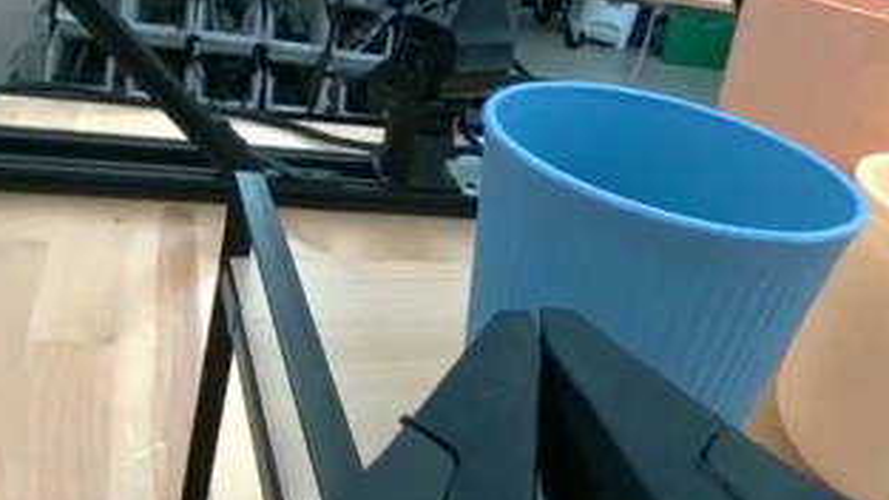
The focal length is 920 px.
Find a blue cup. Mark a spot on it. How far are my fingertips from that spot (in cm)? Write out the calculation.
Where the fingertips would meet: at (530, 346), depth ≈ 10.9 cm
Blue cup: at (668, 223), depth ≈ 15.8 cm
Ahead = object depth - fingertip depth = 15.8 - 10.9 = 4.9 cm
Right of the fingertips ≈ 2.9 cm
Down from the fingertips ≈ -1.3 cm
Total distance = √(ahead² + right² + down²) = √(4.9² + 2.9² + (-1.3)²) = 5.8 cm
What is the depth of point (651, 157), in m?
0.23
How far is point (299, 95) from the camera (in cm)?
238.6
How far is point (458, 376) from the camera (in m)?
0.08
